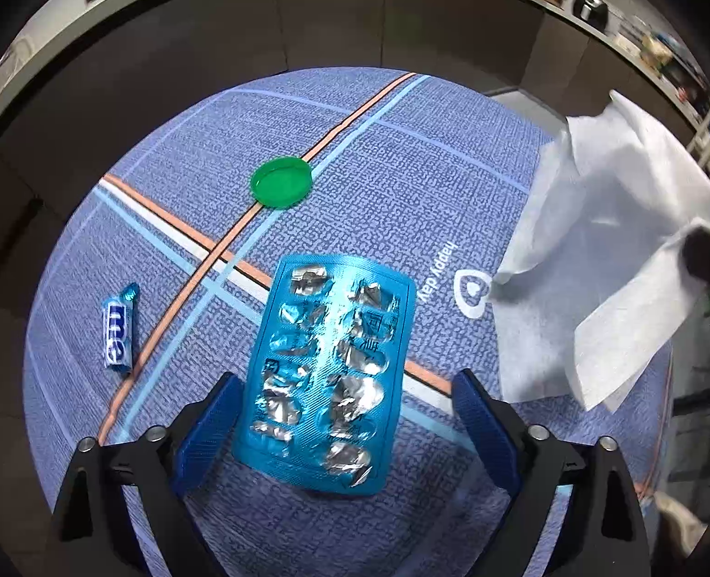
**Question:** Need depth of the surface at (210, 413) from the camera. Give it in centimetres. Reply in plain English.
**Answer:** Estimated at 8.0 centimetres.

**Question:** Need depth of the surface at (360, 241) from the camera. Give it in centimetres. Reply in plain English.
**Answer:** Estimated at 14.3 centimetres.

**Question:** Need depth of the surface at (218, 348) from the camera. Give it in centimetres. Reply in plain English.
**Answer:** Estimated at 11.9 centimetres.

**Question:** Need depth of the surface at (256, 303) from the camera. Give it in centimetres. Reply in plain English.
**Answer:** Estimated at 12.8 centimetres.

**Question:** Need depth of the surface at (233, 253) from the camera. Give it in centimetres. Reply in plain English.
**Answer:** Estimated at 13.9 centimetres.

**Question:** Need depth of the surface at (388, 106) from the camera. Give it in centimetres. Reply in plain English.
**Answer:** Estimated at 19.7 centimetres.

